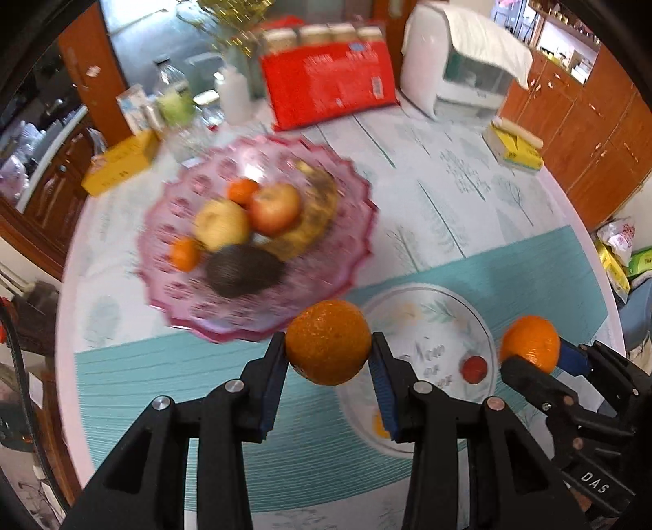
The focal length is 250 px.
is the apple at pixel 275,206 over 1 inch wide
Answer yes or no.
Yes
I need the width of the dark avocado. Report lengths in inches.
2.0 inches
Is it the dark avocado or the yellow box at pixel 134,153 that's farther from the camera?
The yellow box
